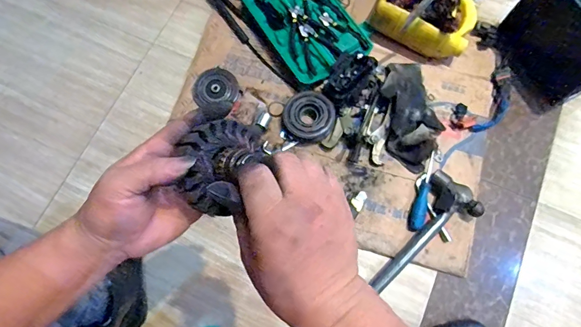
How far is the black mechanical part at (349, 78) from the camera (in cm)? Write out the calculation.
Edges: (366, 55), (336, 108)
True size across the line of sight ≈ 13.4 cm
Apparent size = √((366 - 336)² + (108 - 55)²) = 61 px
Focal length ≈ 360 px
Distance = focal length × true size / apparent size = 360 × 13.4 / 61 = 79.1 cm
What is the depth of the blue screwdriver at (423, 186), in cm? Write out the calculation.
Edges: (432, 151), (413, 231)
True size across the line of sight ≈ 17.5 cm
Apparent size = √((432 - 413)² + (231 - 151)²) = 82 px
Distance = focal length × true size / apparent size = 360 × 17.5 / 82 = 76.8 cm
